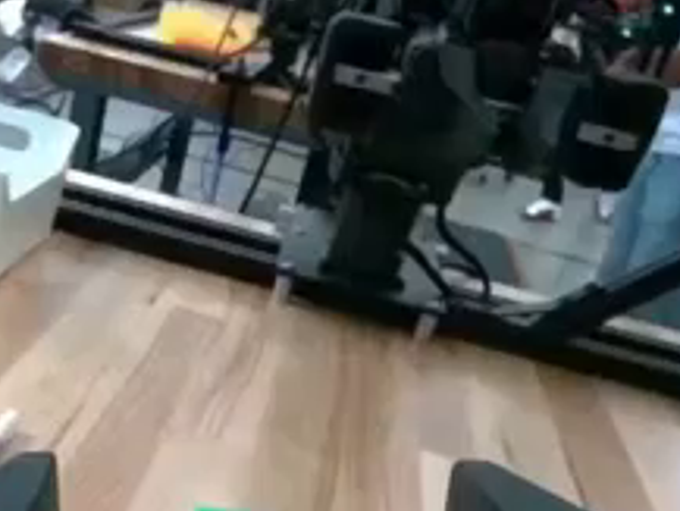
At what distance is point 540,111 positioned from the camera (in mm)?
573

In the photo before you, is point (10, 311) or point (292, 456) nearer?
point (292, 456)

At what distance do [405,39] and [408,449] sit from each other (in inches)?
8.78

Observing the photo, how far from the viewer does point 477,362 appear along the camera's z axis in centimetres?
73.0

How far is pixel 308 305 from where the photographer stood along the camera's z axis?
0.746 meters

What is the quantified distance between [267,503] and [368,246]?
31.6cm

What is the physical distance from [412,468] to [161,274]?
0.271 meters

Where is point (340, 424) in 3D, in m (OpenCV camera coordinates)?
(-0.001, 0.095, 0.567)

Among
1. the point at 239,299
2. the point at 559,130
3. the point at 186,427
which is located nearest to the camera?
the point at 186,427

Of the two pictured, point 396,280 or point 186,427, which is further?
point 396,280

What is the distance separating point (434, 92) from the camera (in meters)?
0.568

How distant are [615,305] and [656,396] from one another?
0.233ft

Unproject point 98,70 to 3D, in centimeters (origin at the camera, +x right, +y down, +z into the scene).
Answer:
(-37.3, -28.4, 154.9)

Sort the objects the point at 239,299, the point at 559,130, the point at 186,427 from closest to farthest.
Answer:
the point at 186,427 → the point at 559,130 → the point at 239,299

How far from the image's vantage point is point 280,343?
0.663m

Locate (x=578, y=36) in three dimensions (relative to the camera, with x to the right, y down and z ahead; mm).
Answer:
(130, -121, 603)

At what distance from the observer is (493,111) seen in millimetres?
579

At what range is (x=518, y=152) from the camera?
567 mm

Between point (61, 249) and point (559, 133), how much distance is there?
1.158 feet

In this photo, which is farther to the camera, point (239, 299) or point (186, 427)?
point (239, 299)

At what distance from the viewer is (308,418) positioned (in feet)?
1.854

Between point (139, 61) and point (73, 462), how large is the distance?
3.839 feet

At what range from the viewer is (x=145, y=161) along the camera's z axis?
2.165 meters
